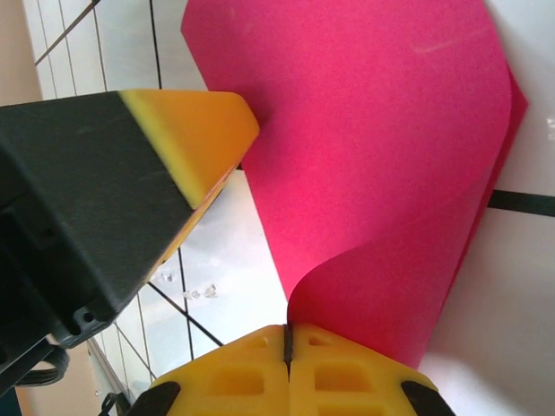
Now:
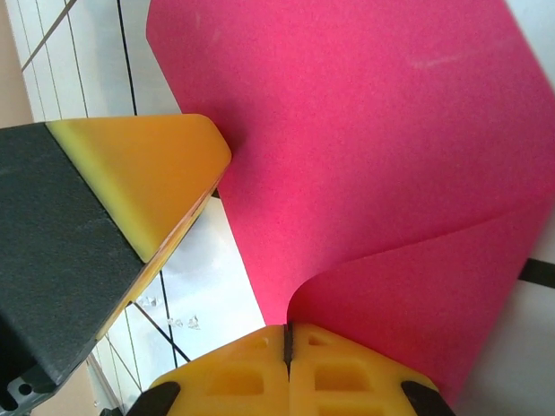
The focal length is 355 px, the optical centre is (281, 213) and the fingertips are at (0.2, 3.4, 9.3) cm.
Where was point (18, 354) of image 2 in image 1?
[85, 285]
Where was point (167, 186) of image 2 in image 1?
[212, 149]
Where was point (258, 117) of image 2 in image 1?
[283, 98]
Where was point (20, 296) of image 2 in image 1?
[92, 234]
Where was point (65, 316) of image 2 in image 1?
[126, 252]
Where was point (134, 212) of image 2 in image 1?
[189, 167]
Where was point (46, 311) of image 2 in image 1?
[111, 247]
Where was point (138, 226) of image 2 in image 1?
[192, 179]
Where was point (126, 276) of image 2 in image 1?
[178, 220]
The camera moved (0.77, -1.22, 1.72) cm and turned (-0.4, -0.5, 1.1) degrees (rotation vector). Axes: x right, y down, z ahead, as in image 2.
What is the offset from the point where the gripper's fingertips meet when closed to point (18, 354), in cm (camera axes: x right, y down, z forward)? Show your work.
Same point in image 1: (85, 285)
Lens distortion: small
Corrected for the turn = (85, 285) rotated by (0.4, 0.5, -1.1) degrees = (91, 286)
Parallax in x = 91 - 18 = 73 px
Pixels from centre = 91 - 281 = -190 px
Depth = (focal length × move right - pixels from centre × move ahead) / parallax = (355 × 0.77 - (-190) × 1.72) / 73 = (273.35 - (-326.8)) / 73 = 600.15 / 73 = 8.2 cm
Right of the camera = (x - centre x) × depth / focal length = (18 - 281) × 8.2 / 355 = -6.1 cm
Down from the camera = (y - centre y) × depth / focal length = (354 - 213) × 8.2 / 355 = 3.3 cm
Offset = (right, down, depth) - fingertips = (-6.1, 3.3, 8.2) - (0.2, 3.4, 9.3) = (-6.3, -0.1, -1.1) cm
Between the fingers? no
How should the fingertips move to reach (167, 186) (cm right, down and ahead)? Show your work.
Same point in image 1: (212, 149)
Lens distortion: small
Corrected for the turn = (212, 149) rotated by (0.4, 0.5, -1.1) degrees = (214, 148)
Parallax in x = 214 - 167 = 47 px
Pixels from centre = 214 - 281 = -67 px
Depth = (focal length × move right - pixels from centre × move ahead) / parallax = (355 × 0.77 - (-67) × 1.72) / 47 = (273.35 - (-115.24)) / 47 = 388.59 / 47 = 8.3 cm
Right of the camera = (x - centre x) × depth / focal length = (167 - 281) × 8.3 / 355 = -2.7 cm
Down from the camera = (y - centre y) × depth / focal length = (186 - 213) × 8.3 / 355 = -0.6 cm
Offset = (right, down, depth) - fingertips = (-2.7, -0.6, 8.3) - (0.2, 3.4, 9.3) = (-2.9, -4.0, -1.0) cm
Between the fingers? no
